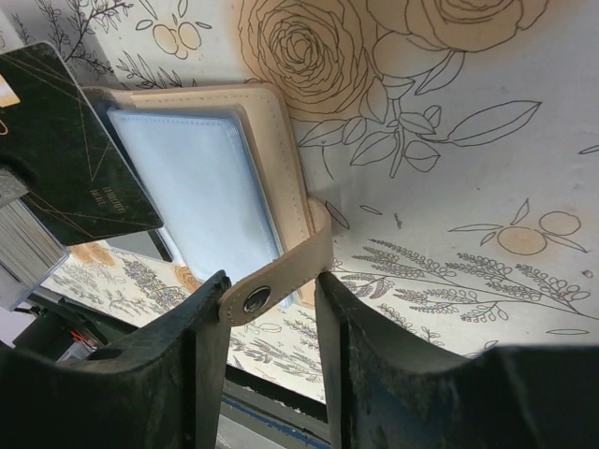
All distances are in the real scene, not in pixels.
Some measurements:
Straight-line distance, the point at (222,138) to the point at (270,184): 2.2 centimetres.
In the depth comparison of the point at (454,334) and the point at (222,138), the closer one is the point at (222,138).
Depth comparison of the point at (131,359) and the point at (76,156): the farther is the point at (76,156).
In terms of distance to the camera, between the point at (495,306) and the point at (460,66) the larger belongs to the point at (495,306).
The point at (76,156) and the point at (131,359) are 11.3 centimetres apart.
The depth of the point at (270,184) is 13.7 centimetres.
